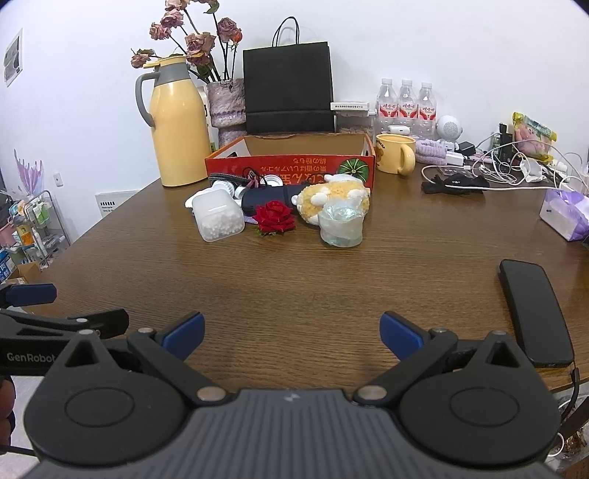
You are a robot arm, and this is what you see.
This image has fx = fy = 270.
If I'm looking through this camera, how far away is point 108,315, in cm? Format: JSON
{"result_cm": 13.3}

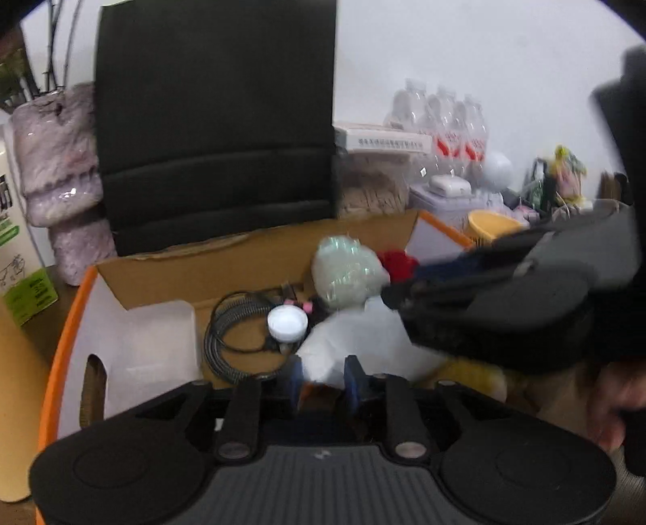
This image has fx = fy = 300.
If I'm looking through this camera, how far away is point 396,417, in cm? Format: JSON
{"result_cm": 7.3}

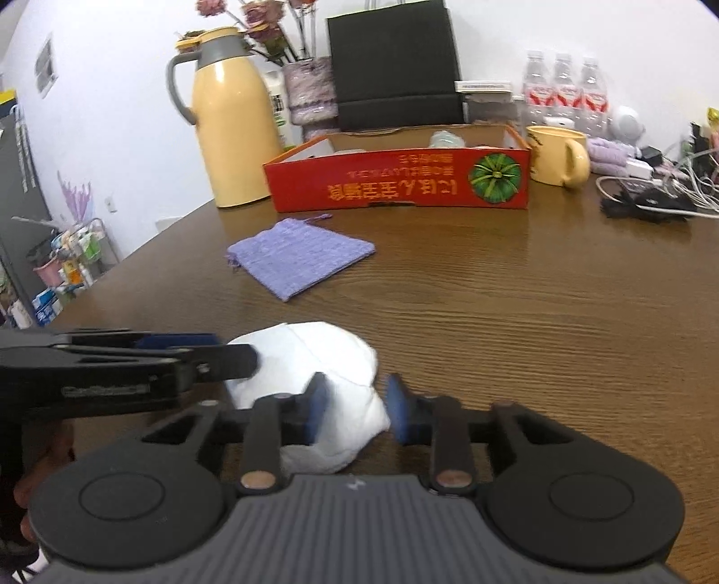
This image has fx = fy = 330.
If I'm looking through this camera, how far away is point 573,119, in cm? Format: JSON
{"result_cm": 48.7}

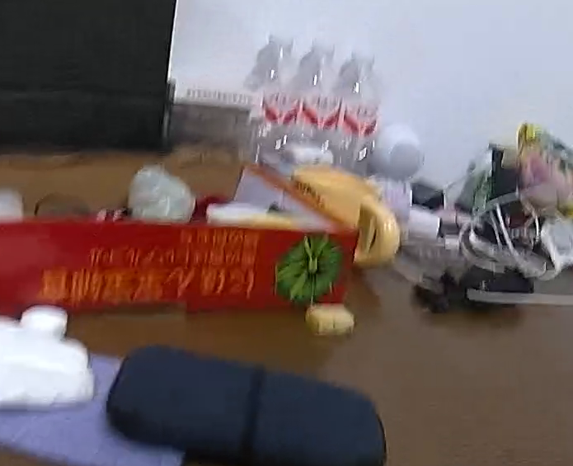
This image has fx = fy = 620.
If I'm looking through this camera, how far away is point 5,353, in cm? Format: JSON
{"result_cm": 29.5}

